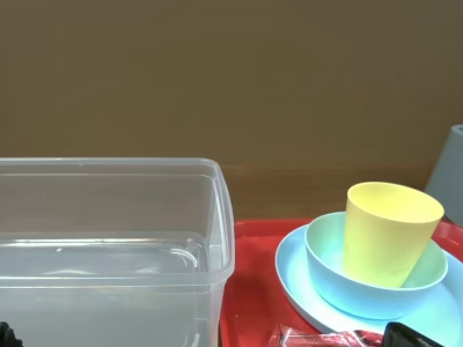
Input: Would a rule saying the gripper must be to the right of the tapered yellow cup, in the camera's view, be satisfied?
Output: No
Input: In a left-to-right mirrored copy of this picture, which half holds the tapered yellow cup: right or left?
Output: Left
